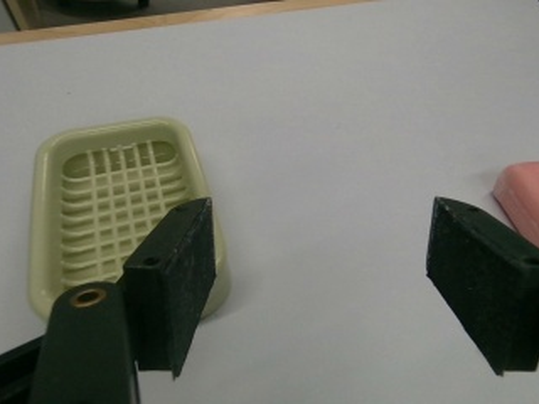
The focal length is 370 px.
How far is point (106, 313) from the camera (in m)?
0.061
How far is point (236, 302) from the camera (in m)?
0.188
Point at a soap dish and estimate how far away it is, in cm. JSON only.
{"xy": [118, 172], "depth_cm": 21.7}
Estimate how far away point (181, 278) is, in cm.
7.4
